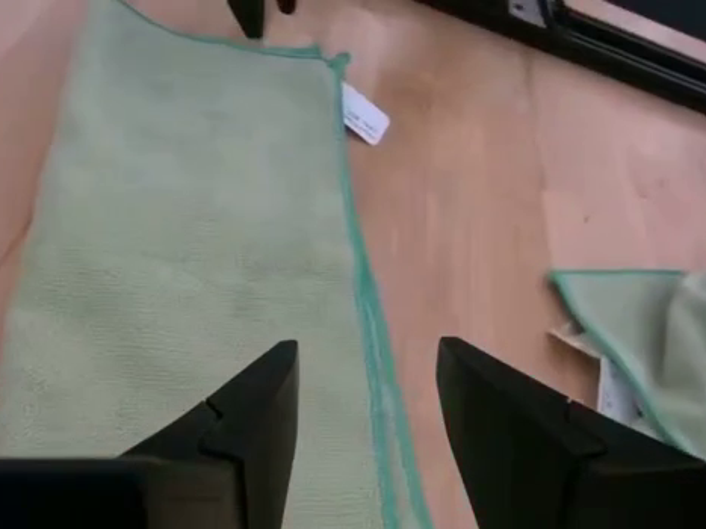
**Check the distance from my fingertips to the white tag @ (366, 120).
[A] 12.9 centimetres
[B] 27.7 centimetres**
[B]

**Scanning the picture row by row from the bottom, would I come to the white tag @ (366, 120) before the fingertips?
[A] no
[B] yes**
[A]

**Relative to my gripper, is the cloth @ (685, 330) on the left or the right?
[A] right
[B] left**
[A]

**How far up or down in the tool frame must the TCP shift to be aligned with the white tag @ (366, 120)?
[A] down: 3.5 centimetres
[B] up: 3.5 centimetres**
[B]

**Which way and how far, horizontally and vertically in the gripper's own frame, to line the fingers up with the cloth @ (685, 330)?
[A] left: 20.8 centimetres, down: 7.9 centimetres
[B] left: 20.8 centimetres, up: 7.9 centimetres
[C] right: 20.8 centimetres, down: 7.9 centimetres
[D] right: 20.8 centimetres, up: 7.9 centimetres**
[C]

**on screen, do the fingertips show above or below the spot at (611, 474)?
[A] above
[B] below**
[A]

